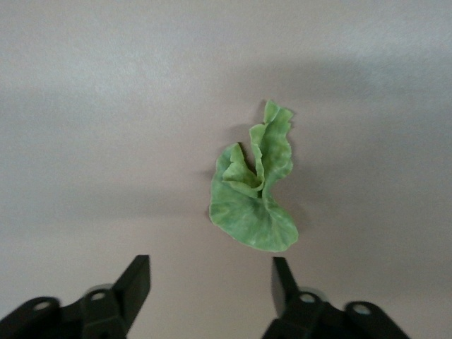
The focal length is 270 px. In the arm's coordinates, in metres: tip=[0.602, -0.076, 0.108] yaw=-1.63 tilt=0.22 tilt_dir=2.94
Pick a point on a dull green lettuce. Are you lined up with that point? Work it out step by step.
Dull green lettuce: at (244, 208)
Spot straight below the gripper: (221, 201)
Gap right in the image ≈ 0.022 m
Gap up in the image ≈ -0.008 m
Image right, in the arm's axes = (cos(yaw), sin(yaw)) = (cos(-1.63), sin(-1.63)) = (-0.059, -0.998)
Image up, in the arm's axes = (-sin(yaw), cos(yaw)) = (0.998, -0.059)
Move = gap right × image right + gap up × image up = 0.022 × (-0.059, -0.998) + (-0.008) × (0.998, -0.059) = (-0.009, -0.021) m
New position = tip + move = (0.602, -0.076) + (-0.009, -0.021) = (0.593, -0.097) m
Distance to move = √((-0.009)² + (-0.021)²) = 0.023 m
Lined up (within 0.02 m)? 0.023 ≥ 0.02, so no
